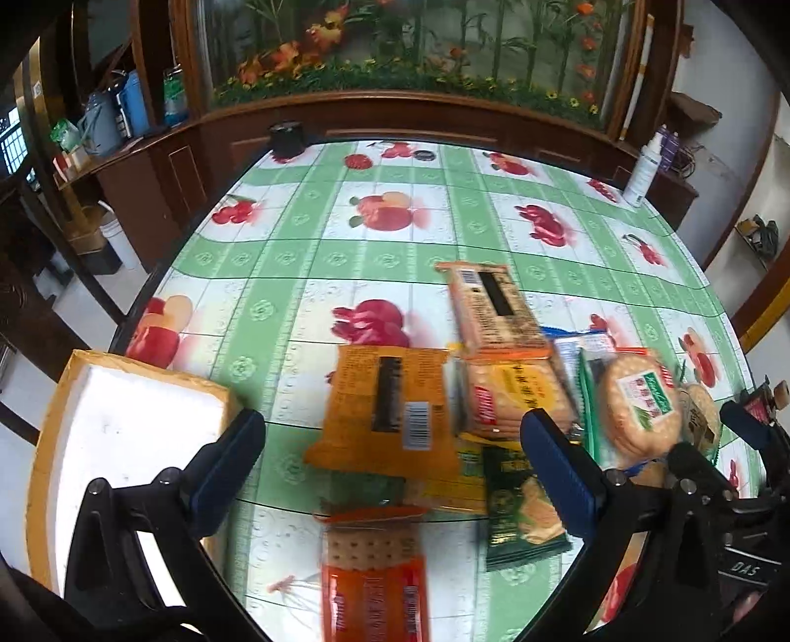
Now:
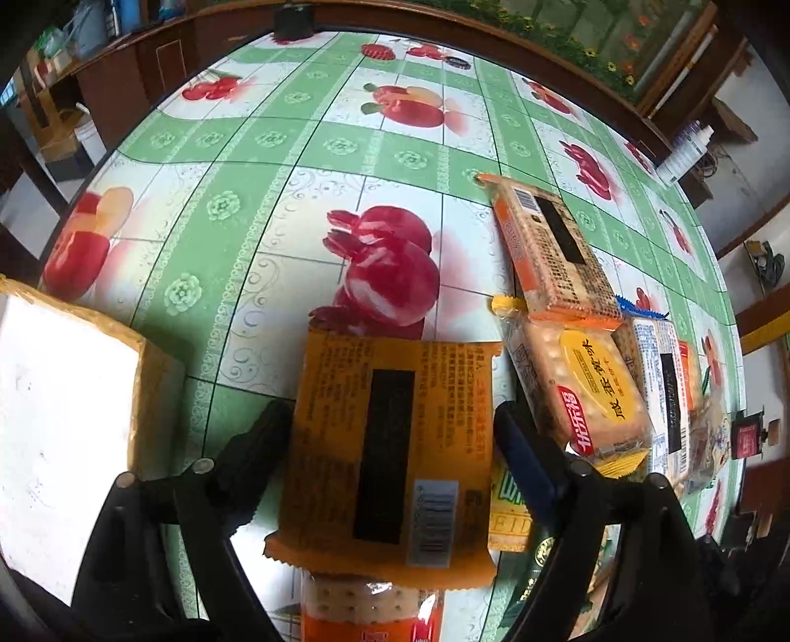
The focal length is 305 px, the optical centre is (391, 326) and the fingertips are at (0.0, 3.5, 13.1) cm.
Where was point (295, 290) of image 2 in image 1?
[316, 362]
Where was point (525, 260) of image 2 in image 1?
[464, 321]
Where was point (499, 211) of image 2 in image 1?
[452, 287]
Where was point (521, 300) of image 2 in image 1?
[470, 349]
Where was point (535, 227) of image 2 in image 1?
[473, 296]
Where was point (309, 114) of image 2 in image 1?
[311, 233]
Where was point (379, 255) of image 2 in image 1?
[368, 334]
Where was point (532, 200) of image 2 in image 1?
[474, 276]
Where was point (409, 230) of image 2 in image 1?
[387, 314]
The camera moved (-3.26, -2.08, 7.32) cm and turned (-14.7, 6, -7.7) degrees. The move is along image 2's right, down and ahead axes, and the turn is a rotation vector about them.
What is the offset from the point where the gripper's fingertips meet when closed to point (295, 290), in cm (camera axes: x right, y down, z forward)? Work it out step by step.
Match in image 1: (316, 362)
Lens distortion: too large to triangulate
Estimated depth ~ 13.6 cm
Right of the camera ~ -4.5 cm
Down from the camera ~ -1.7 cm
Offset = (right, down, depth) - fingertips = (-4.5, -1.7, 13.6) - (0.0, 3.5, 13.1) = (-4.5, -5.2, 0.5) cm
Between the fingers? no
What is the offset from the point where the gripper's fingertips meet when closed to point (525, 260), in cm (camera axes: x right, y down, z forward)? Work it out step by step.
Match in image 1: (464, 321)
Lens distortion: too large to triangulate
Estimated depth ~ 13.8 cm
Right of the camera ~ 6.6 cm
Down from the camera ~ -3.2 cm
Offset = (right, down, depth) - fingertips = (6.6, -3.2, 13.8) - (0.0, 3.5, 13.1) = (6.6, -6.7, 0.7) cm
Between the fingers? no
